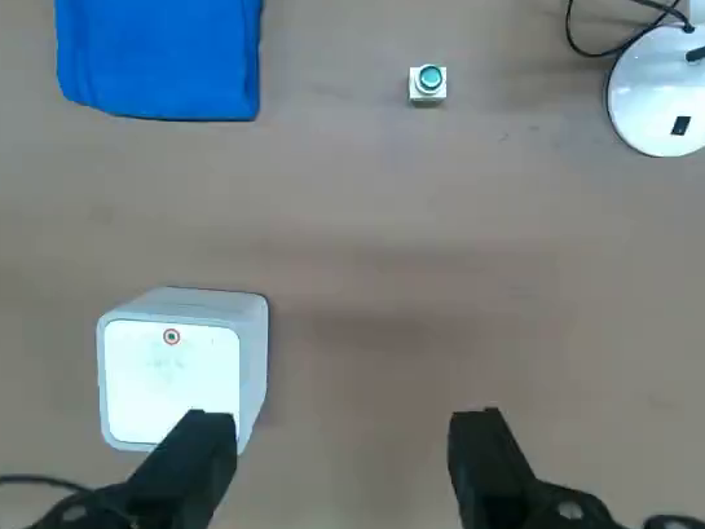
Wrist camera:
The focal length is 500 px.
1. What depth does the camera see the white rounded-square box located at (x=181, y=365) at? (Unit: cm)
49.8 centimetres.
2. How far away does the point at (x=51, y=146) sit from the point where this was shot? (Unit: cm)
57.9 centimetres.
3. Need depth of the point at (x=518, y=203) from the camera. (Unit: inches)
22.2 inches.
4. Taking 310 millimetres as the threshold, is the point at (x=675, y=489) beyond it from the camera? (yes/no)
Yes.
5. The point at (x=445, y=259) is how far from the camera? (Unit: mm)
580 millimetres.
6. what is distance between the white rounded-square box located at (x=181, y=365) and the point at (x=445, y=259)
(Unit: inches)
12.1 inches.
